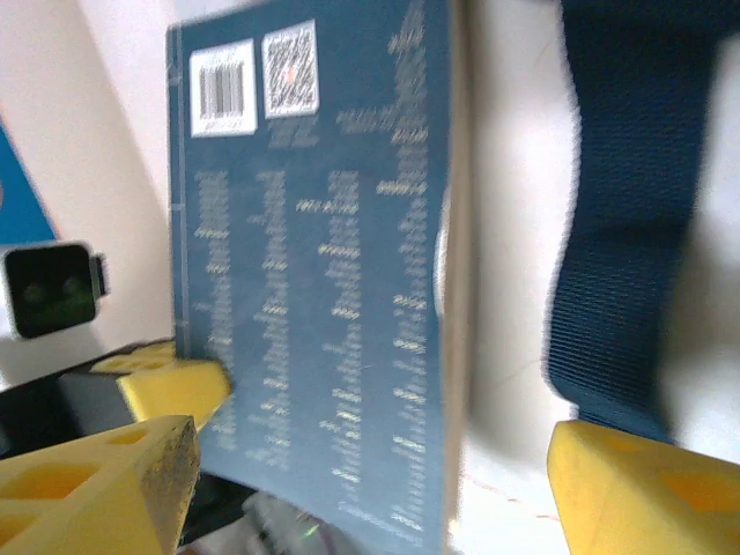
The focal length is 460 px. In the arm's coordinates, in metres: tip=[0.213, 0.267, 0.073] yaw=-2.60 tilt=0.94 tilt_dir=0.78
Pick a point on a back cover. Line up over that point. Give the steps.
Back cover: at (313, 289)
Going straight down, the gripper lands at: (546, 326)
Error right in the image ≈ -0.066 m
Error up in the image ≈ -0.015 m (measured parallel to the ground, though from here the point appears above the landing spot)
Image right, in the arm's axes = (cos(yaw), sin(yaw)) = (cos(-2.60), sin(-2.60)) = (-0.857, -0.516)
Image up, in the arm's axes = (-sin(yaw), cos(yaw)) = (0.516, -0.857)
Move = error right * image right + error up * image up = -0.066 * (-0.857, -0.516) + (-0.015) * (0.516, -0.857) = (0.049, 0.047) m
New position = tip + move = (0.213, 0.267) + (0.049, 0.047) = (0.262, 0.314) m
Length of the move = sqrt(0.049^2 + 0.047^2) = 0.068 m
Lined up already (within 0.02 m)? 0.068 >= 0.02, so no
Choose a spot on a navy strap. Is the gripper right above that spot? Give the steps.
Navy strap: at (624, 208)
Going straight down, the gripper lands at: (546, 326)
Error right in the image ≈ 0.006 m
Error up in the image ≈ 0.037 m
Image right, in the arm's axes = (cos(yaw), sin(yaw)) = (cos(-2.60), sin(-2.60)) = (-0.857, -0.516)
Image up, in the arm's axes = (-sin(yaw), cos(yaw)) = (0.516, -0.857)
Move = error right * image right + error up * image up = 0.006 * (-0.857, -0.516) + 0.037 * (0.516, -0.857) = (0.014, -0.035) m
New position = tip + move = (0.213, 0.267) + (0.014, -0.035) = (0.227, 0.232) m
Length of the move = sqrt(0.014^2 + (-0.035)^2) = 0.038 m
Lined up (within 0.02 m)? 0.038 >= 0.02, so no
